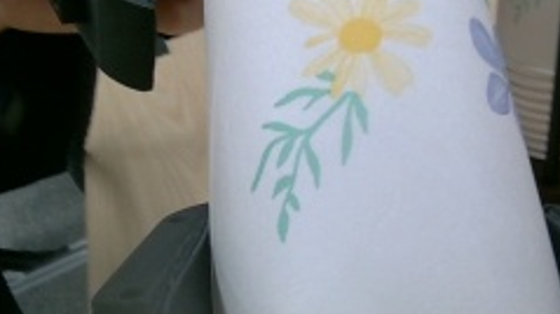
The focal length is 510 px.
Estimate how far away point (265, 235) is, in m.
0.06
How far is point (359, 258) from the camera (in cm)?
6.1
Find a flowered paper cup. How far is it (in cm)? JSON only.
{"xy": [390, 287], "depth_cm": 6.0}
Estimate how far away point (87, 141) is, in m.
0.37
